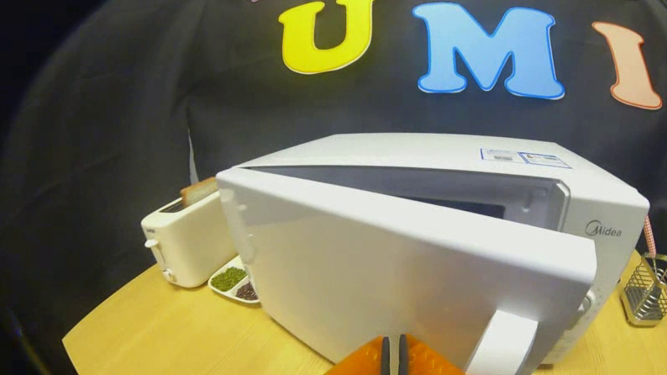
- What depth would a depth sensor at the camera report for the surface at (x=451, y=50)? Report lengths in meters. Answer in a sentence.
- In camera coordinates, the surface at (x=451, y=50) has a depth of 0.541 m.
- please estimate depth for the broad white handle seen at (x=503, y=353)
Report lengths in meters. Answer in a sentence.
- Along the camera's viewing axis, the broad white handle seen at (x=503, y=353) is 0.074 m out.
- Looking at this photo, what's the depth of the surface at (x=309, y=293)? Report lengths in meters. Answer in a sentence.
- The surface at (x=309, y=293) sits 0.212 m from the camera.
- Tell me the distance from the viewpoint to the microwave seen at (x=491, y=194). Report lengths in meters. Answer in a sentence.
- The microwave seen at (x=491, y=194) lies at roughly 0.169 m from the camera.
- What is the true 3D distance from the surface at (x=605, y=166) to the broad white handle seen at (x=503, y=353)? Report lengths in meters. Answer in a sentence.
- The vector from the surface at (x=605, y=166) to the broad white handle seen at (x=503, y=353) has a length of 0.654 m.
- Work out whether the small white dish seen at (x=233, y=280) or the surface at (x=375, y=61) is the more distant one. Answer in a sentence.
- Of the small white dish seen at (x=233, y=280) and the surface at (x=375, y=61), the more distant from the viewpoint is the surface at (x=375, y=61).
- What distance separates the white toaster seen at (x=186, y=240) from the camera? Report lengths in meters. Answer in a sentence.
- The estimated depth of the white toaster seen at (x=186, y=240) from the camera is 0.467 m.
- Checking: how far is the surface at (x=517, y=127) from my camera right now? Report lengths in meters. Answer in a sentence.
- The surface at (x=517, y=127) has a depth from the camera of 0.522 m.
